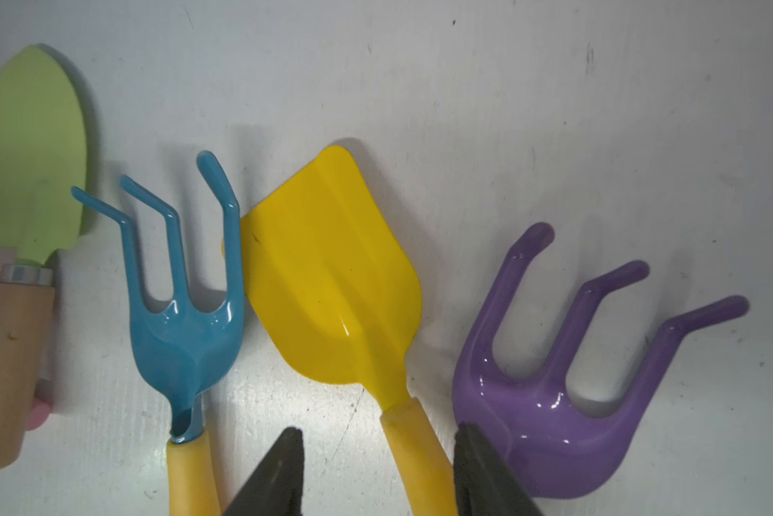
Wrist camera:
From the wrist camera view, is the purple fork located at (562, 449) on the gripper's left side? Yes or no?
no
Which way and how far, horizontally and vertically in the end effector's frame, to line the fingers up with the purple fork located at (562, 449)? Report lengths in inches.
right: 3.2 in / down: 1.4 in
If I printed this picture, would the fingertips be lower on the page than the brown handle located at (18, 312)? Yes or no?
yes
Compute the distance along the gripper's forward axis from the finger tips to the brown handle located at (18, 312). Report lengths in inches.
2.6 in
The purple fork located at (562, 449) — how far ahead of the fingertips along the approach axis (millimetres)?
21 mm
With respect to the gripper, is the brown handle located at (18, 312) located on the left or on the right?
left
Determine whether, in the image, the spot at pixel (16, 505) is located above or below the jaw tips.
below
